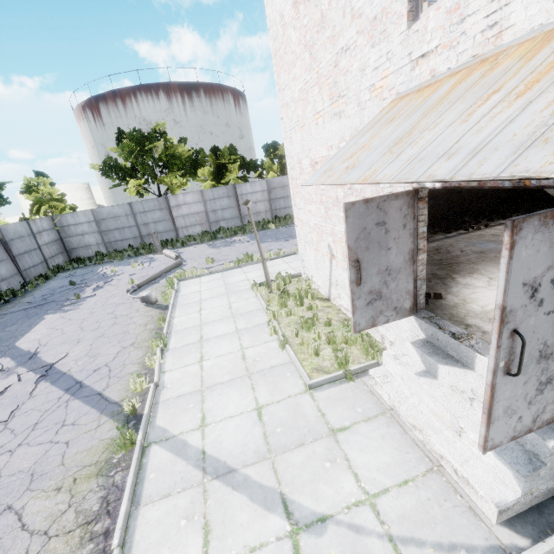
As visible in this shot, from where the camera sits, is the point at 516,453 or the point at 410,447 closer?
the point at 516,453

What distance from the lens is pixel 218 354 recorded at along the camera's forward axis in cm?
688

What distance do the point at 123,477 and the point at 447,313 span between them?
5840mm

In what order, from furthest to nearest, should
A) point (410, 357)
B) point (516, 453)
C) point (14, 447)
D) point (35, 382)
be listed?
point (35, 382) → point (14, 447) → point (410, 357) → point (516, 453)

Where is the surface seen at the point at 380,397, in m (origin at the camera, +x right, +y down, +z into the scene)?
(1.81, 2.11, 4.84)

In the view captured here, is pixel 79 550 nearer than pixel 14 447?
Yes

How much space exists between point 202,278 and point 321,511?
10.6 meters

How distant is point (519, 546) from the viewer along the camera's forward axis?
2818 mm

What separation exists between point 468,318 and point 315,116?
5.52 metres

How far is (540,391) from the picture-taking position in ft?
8.22

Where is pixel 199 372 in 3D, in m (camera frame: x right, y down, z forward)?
(-1.77, 2.18, 6.32)

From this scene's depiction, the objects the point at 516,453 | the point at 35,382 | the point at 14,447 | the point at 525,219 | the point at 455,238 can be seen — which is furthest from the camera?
the point at 455,238

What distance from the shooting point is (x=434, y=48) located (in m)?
3.33

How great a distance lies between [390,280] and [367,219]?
45.3 inches

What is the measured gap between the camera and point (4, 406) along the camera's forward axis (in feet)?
20.7

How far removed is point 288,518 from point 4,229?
21405 mm

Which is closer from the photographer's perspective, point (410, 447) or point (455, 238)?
point (410, 447)

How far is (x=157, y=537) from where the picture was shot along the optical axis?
11.2ft

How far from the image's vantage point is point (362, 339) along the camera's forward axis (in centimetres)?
634

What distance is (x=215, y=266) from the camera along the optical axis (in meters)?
14.4

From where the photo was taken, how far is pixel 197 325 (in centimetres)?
848

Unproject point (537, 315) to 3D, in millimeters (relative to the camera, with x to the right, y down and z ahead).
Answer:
(2041, 302, 2174)

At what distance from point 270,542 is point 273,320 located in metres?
4.91
